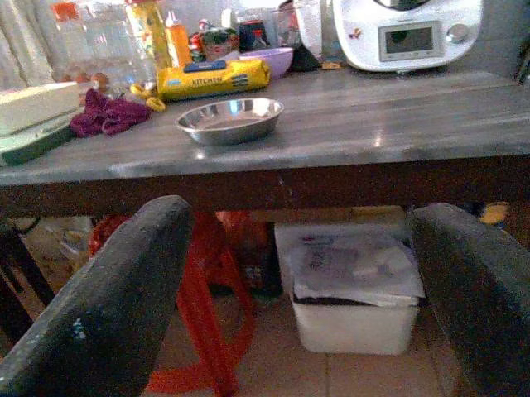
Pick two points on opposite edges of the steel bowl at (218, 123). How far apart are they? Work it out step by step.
Actual span ≈ 13.2 cm
Opposite edges: (182, 131), (280, 112)
Apparent span = √((280 - 182)² + (131 - 112)²) = 100 px
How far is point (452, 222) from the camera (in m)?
0.084
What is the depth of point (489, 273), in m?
0.066
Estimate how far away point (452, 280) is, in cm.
8.0
